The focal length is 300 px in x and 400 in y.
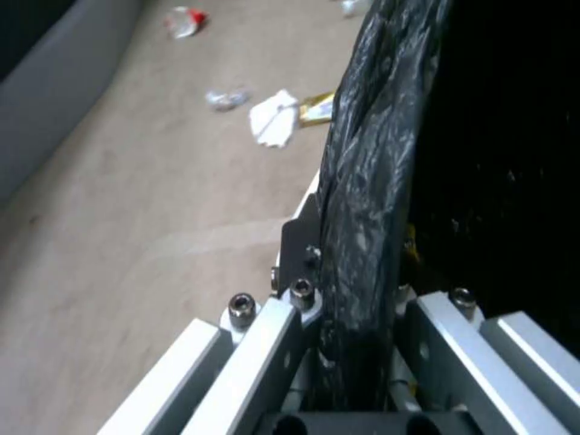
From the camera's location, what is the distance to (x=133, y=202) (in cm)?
66.5

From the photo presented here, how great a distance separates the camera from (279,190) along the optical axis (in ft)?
1.990

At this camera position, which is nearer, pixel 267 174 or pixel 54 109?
pixel 267 174

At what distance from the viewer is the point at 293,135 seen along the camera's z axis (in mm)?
682

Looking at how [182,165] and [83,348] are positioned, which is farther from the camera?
[182,165]

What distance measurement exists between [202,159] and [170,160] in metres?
0.086

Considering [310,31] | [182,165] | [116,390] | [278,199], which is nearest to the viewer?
[116,390]

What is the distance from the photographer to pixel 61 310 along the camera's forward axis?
54.4cm

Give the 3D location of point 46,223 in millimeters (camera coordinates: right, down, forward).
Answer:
(-563, 7, 672)

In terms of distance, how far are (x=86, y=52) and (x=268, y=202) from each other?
73.5 cm

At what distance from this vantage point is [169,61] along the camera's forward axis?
3.209ft

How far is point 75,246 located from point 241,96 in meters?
0.475

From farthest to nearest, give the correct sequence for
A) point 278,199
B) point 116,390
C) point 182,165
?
point 182,165, point 278,199, point 116,390

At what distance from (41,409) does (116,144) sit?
51.1 cm

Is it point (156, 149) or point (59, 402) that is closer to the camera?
point (59, 402)

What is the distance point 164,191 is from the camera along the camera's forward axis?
0.666m

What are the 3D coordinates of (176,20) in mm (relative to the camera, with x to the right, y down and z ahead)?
(-405, -532, 1043)

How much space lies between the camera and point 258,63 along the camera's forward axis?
0.871m

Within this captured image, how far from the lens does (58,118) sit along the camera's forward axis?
32.09 inches

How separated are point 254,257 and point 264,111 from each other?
1.100 feet

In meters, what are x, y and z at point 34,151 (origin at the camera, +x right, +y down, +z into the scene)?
(-0.676, -0.134, 0.768)

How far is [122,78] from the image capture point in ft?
3.194

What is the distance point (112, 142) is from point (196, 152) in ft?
0.895
